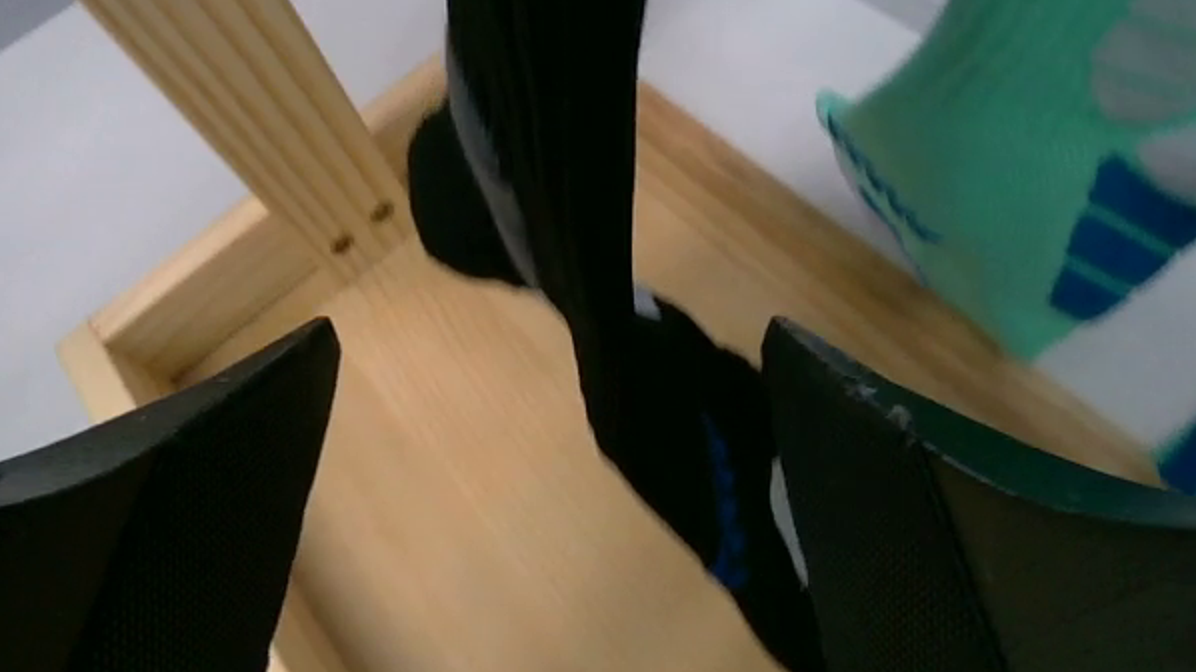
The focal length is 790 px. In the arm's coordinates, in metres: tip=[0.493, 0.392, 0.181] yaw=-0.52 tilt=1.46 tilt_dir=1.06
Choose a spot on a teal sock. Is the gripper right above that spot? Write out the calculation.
Teal sock: pixel (1019, 165)
Where the gripper would land: (548, 336)
Offset right in the image ≈ 0.101 m
Offset up in the image ≈ 0.038 m
Image right, in the arm's axes = (cos(yaw), sin(yaw)) = (cos(-0.52), sin(-0.52)) = (0.868, -0.497)
Image up, in the arm's axes = (-sin(yaw), cos(yaw)) = (0.497, 0.868)
Move = offset right × image right + offset up × image up = 0.101 × (0.868, -0.497) + 0.038 × (0.497, 0.868) = (0.107, -0.017) m
New position = tip + move = (0.493, 0.392) + (0.107, -0.017) = (0.600, 0.375) m
Length of the move = √(0.107² + (-0.017)²) = 0.108 m
Lined up (within 0.02 m)? 0.108 ≥ 0.02, so no
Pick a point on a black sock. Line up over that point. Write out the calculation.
Black sock: pixel (539, 7)
Where the gripper would land: (548, 336)
Offset right in the image ≈ 0.012 m
Offset up in the image ≈ -0.005 m (measured in the arm's xy plane; from this camera angle, the point appears above the landing spot)
Image right, in the arm's axes = (cos(yaw), sin(yaw)) = (cos(-0.52), sin(-0.52)) = (0.868, -0.497)
Image up, in the arm's axes = (-sin(yaw), cos(yaw)) = (0.497, 0.868)
Move = offset right × image right + offset up × image up = 0.012 × (0.868, -0.497) + (-0.005) × (0.497, 0.868) = (0.008, -0.010) m
New position = tip + move = (0.493, 0.392) + (0.008, -0.010) = (0.501, 0.382) m
Length of the move = √(0.008² + (-0.010)²) = 0.013 m
Lined up already (within 0.02 m)? 0.013 < 0.02, so yes
